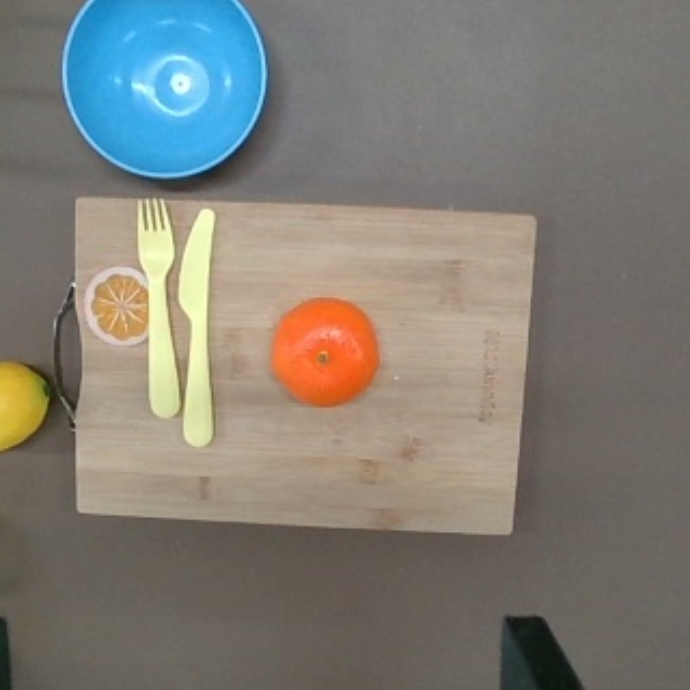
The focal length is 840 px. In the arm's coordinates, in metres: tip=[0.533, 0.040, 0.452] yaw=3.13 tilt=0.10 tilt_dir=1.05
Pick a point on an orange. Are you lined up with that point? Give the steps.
Orange: at (326, 354)
Going straight down, the gripper lands at: (325, 305)
Gap right in the image ≈ 0.001 m
Gap up in the image ≈ -0.029 m
Image right, in the arm's axes = (cos(yaw), sin(yaw)) = (cos(3.13), sin(3.13)) = (-1.000, 0.012)
Image up, in the arm's axes = (-sin(yaw), cos(yaw)) = (-0.012, -1.000)
Move = gap right × image right + gap up × image up = 0.001 × (-1.000, 0.012) + (-0.029) × (-0.012, -1.000) = (-0.001, 0.029) m
Target = tip + move = (0.533, 0.040) + (-0.001, 0.029) = (0.532, 0.069) m
Distance to move = √((-0.001)² + 0.029²) = 0.029 m
Lined up (within 0.02 m)? 0.029 ≥ 0.02, so no
